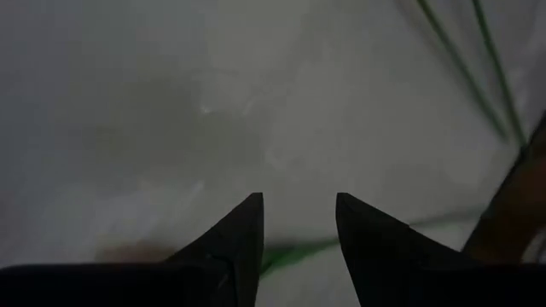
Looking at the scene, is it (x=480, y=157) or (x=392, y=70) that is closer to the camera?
(x=392, y=70)

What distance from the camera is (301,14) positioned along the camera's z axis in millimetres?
164

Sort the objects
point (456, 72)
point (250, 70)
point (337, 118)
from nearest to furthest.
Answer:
point (250, 70)
point (337, 118)
point (456, 72)

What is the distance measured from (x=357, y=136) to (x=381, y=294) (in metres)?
0.140

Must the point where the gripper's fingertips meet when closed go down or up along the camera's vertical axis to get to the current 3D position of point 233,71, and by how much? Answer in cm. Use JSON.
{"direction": "up", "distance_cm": 6.7}

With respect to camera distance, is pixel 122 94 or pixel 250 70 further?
pixel 250 70

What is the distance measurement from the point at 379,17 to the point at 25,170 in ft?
0.724

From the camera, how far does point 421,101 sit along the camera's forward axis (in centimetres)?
21.2

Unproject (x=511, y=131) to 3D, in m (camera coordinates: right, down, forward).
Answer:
(0.226, -0.024, 0.261)

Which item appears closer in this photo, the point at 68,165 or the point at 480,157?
the point at 68,165

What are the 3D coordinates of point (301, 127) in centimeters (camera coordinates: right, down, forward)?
(1.7, -1.9, 17.9)

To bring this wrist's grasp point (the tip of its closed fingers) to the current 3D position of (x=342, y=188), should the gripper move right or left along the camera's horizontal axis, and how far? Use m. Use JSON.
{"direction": "right", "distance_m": 0.039}

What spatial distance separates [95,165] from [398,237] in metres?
0.144

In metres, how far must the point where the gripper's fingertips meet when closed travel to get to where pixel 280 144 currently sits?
0.072

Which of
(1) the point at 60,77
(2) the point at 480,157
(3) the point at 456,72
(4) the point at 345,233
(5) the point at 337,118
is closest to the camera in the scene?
(4) the point at 345,233

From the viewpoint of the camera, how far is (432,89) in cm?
21.4

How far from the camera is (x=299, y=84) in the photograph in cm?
17.3

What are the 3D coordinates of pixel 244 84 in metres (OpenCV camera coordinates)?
(-0.018, -0.042, 0.160)

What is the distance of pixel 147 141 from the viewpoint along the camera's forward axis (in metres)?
0.148

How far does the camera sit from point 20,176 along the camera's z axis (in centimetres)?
13.0

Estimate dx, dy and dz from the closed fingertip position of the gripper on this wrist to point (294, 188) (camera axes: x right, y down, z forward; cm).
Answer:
(0.3, 0.2, 7.7)

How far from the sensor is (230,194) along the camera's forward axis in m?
0.171

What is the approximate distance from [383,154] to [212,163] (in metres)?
0.128

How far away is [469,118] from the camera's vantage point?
23.6 cm

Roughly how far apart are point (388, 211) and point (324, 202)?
63mm

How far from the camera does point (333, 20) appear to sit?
0.565ft
